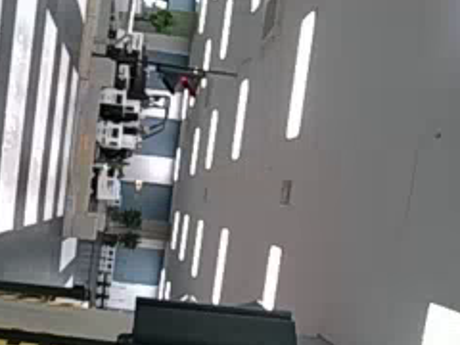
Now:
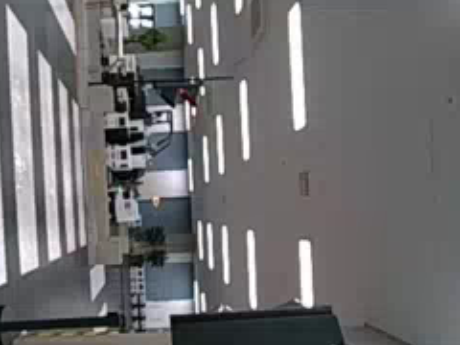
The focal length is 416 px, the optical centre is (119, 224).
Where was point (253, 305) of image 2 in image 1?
[216, 301]
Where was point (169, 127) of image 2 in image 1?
[165, 113]
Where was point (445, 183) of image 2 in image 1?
[418, 213]
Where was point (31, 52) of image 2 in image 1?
[40, 10]
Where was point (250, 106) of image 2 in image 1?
[247, 106]
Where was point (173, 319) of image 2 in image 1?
[138, 300]
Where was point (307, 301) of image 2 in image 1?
[268, 305]
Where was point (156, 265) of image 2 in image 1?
[128, 247]
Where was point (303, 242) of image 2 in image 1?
[275, 248]
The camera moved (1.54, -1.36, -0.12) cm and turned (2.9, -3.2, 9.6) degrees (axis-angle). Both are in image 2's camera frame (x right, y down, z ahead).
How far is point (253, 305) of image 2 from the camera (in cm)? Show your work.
In image 1: (216, 301)
Lens distortion: small
Corrected for the turn = (216, 301) rotated by (-2.9, 3.2, -9.6) degrees = (255, 305)
Disparity in x = 255 - 253 = 2 px, too small to triangulate
Depth by eye ≈ 648.1 cm
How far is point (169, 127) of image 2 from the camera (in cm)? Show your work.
In image 1: (165, 113)
Lens distortion: small
Corrected for the turn = (165, 113) rotated by (-2.9, 3.2, -9.6) degrees = (170, 127)
Disparity in x = 170 - 169 = 1 px, too small to triangulate
Depth by eye ≈ 1231.7 cm
